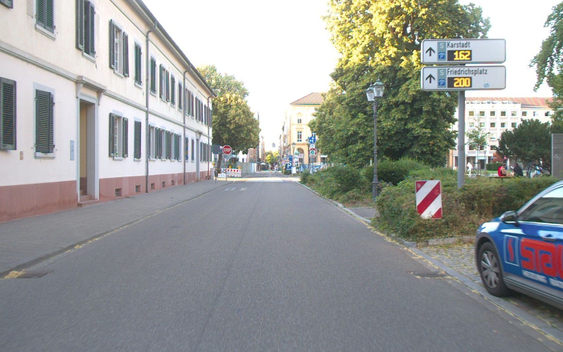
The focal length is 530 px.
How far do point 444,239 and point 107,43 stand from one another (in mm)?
15311

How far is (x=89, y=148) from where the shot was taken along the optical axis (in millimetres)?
19144

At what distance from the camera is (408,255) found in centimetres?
945

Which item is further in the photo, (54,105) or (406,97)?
(406,97)

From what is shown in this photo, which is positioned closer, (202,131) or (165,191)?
(165,191)

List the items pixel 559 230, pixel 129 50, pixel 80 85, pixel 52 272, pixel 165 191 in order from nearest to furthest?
pixel 559 230, pixel 52 272, pixel 80 85, pixel 129 50, pixel 165 191

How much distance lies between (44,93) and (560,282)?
1368cm

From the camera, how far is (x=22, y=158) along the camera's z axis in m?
13.6

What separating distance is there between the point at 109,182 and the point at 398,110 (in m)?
26.3

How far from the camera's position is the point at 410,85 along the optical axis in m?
39.9

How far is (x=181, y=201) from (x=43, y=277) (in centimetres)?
1503

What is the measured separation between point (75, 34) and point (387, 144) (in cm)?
2862

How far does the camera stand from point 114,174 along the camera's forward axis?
2127cm

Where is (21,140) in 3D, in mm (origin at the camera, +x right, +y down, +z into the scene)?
(-6607, -857, 13451)

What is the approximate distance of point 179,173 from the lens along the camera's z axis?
35.7 meters

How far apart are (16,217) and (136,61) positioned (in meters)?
13.1

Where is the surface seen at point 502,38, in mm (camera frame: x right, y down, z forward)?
(4611, -2741, 10861)

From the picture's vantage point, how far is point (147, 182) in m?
26.7

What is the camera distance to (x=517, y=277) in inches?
232

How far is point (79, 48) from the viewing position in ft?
56.2

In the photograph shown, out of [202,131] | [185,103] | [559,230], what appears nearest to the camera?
[559,230]

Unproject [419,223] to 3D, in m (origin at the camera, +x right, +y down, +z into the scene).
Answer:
(2.73, 0.90, 10.40)

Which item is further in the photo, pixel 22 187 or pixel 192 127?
pixel 192 127
